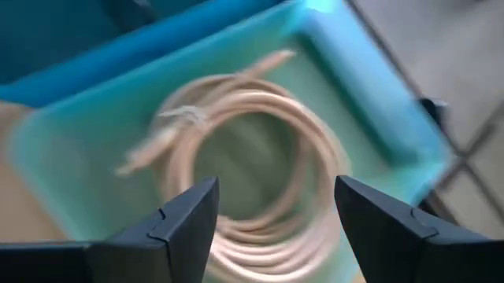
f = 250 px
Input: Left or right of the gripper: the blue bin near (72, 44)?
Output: left
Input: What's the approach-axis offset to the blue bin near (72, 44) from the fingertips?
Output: approx. 122 millimeters
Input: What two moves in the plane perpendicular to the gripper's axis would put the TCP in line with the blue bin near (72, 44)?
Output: left 160 millimeters, up 58 millimeters
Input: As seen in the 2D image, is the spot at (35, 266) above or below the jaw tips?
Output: below
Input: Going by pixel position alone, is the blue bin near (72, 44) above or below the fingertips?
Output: above
